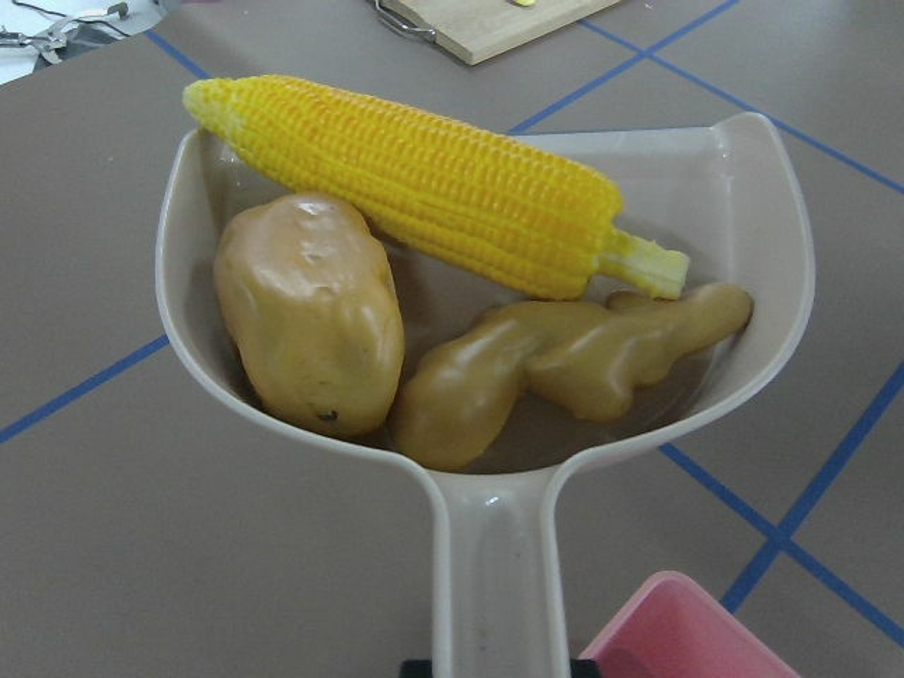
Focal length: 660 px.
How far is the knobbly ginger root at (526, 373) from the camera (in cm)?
21.4
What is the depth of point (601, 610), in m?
0.39
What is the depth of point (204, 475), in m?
0.43
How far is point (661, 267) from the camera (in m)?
0.21
